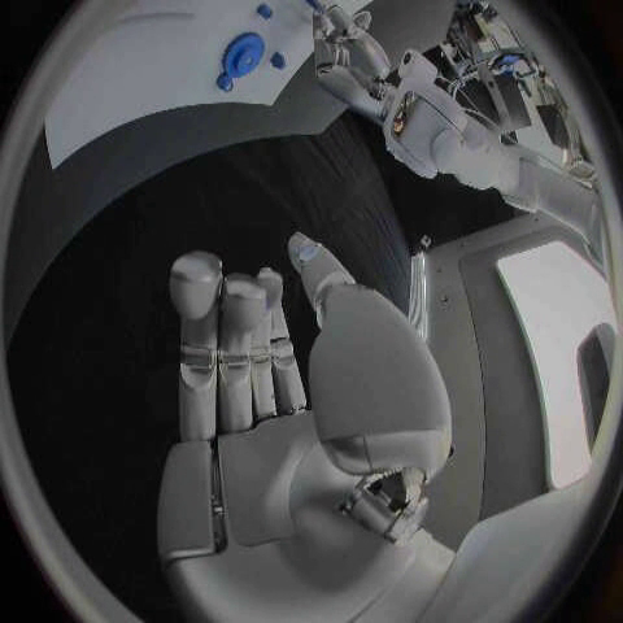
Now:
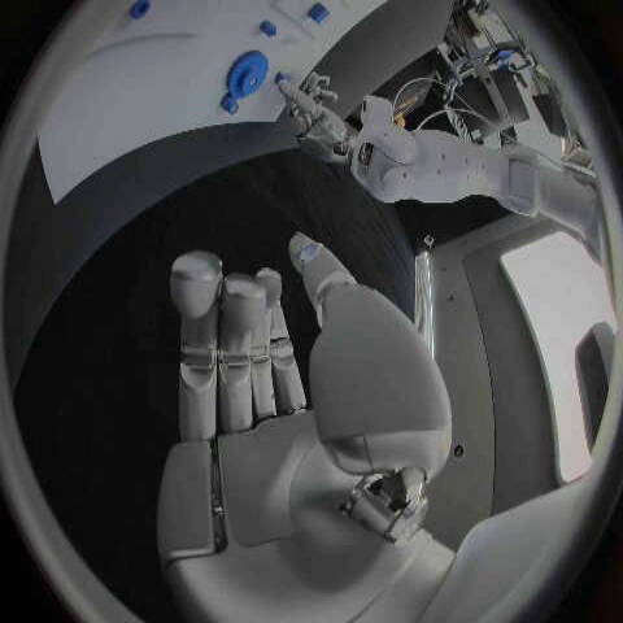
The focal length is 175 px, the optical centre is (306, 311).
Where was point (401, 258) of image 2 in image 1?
[398, 259]
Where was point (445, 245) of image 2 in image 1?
[442, 247]
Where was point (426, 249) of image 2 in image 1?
[422, 250]
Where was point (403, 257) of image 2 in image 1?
[399, 257]
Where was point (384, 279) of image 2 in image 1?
[380, 277]
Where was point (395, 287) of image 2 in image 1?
[391, 287]
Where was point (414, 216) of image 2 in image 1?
[413, 215]
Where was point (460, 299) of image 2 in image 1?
[455, 301]
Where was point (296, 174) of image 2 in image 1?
[294, 166]
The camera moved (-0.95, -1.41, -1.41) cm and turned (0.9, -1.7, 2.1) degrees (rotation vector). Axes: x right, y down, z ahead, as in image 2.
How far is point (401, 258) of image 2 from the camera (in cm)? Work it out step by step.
In image 1: (398, 259)
Lens distortion: too large to triangulate
Depth by eye ≈ 196.8 cm
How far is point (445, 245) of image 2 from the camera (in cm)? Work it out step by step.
In image 1: (442, 247)
Lens distortion: too large to triangulate
Depth by eye ≈ 206.6 cm
